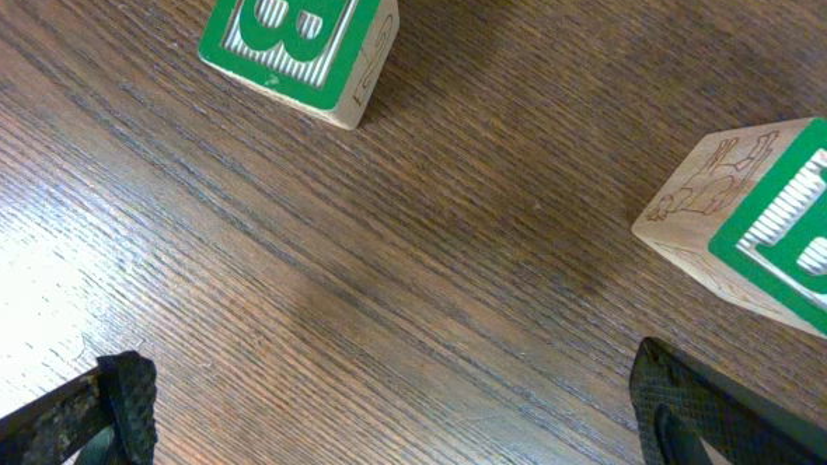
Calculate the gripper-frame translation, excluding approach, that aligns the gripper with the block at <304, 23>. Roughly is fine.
left: 1 inch, then up: 3 inches

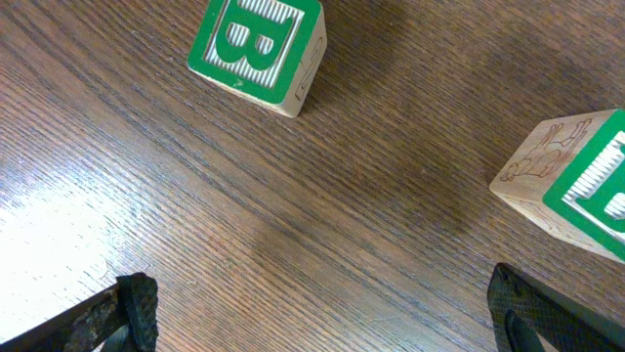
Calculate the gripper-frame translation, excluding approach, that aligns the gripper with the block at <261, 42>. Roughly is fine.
left: 1 inch, then up: 3 inches

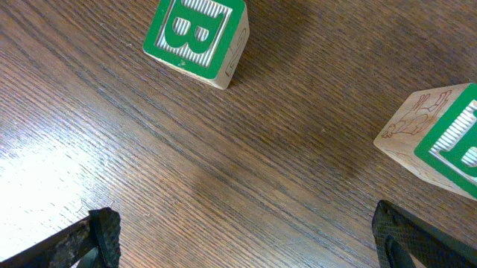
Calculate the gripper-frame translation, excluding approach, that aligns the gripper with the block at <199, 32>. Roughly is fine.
left: 1 inch, then up: 3 inches

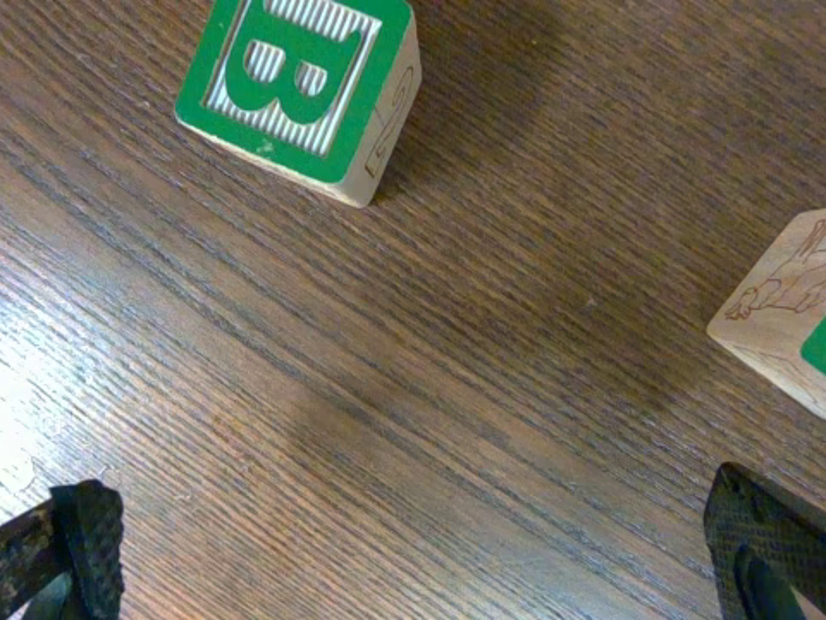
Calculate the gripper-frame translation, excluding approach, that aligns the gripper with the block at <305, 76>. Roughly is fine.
left: 1 inch, then up: 3 inches

